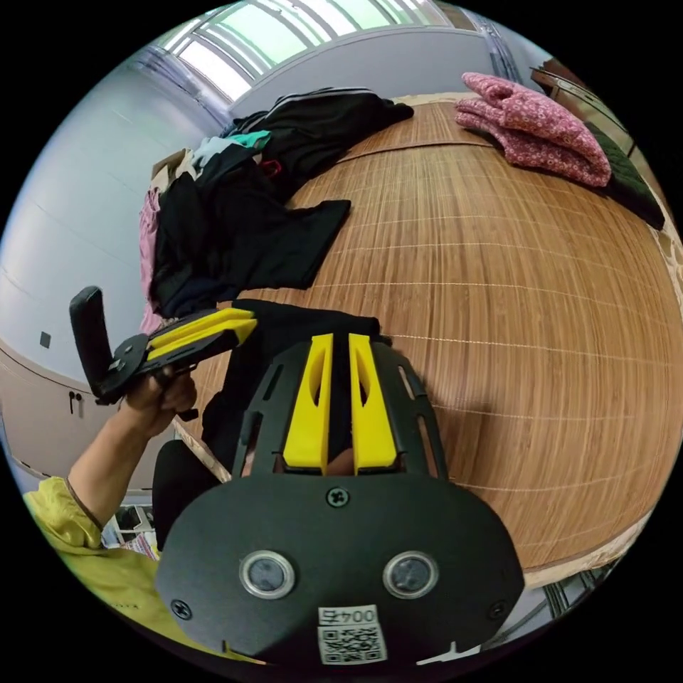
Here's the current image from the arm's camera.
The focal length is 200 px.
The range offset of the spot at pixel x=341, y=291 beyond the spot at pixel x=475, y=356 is 0.108 m.
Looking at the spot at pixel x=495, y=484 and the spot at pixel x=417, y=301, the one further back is the spot at pixel x=417, y=301.
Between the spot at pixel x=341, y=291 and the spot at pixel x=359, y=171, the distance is 0.376 m.
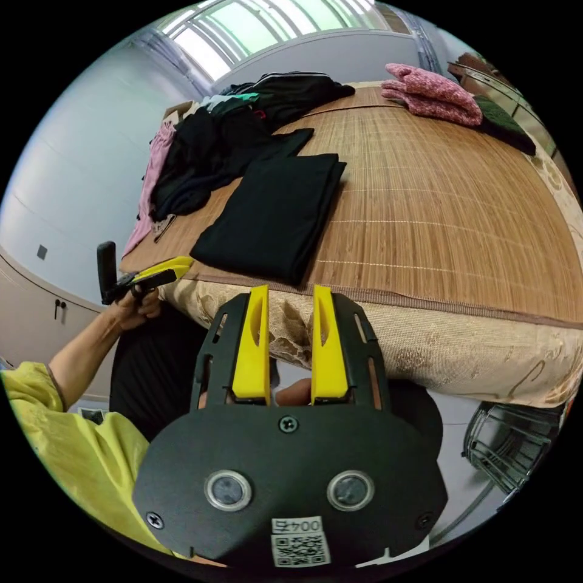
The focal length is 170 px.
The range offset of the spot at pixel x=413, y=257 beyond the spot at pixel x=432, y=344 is 0.034 m.
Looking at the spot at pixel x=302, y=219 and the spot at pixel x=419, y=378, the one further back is the spot at pixel x=302, y=219.
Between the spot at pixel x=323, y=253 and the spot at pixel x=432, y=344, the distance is 0.189 m.
